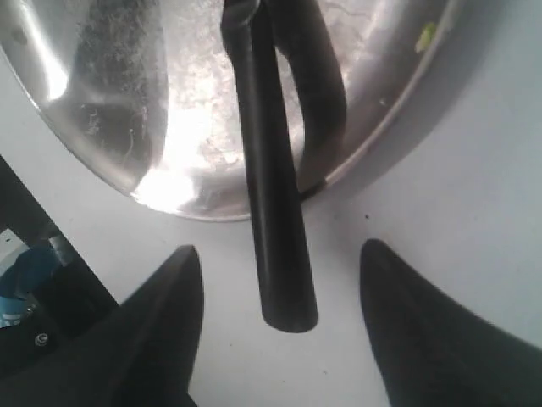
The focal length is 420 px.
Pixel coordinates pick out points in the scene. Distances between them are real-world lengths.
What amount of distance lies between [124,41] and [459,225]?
16.3cm

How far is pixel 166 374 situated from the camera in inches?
3.98

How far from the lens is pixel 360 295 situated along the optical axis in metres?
0.172

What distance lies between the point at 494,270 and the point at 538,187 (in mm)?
31

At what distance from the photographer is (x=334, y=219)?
16.8 cm

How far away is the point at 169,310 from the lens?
0.343 ft

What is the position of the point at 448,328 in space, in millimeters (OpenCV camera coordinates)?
(33, 27, 79)

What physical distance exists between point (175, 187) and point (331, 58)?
0.319ft

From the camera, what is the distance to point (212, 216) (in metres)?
0.193

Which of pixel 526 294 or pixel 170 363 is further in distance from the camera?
pixel 526 294

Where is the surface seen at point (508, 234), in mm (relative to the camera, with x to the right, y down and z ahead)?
(76, 16, 134)

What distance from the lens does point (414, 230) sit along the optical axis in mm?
150

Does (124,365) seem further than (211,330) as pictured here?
No

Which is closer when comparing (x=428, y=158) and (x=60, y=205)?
(x=428, y=158)

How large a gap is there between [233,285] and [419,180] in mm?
111

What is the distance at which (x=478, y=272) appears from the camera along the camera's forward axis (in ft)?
0.467

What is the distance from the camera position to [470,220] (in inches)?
5.46
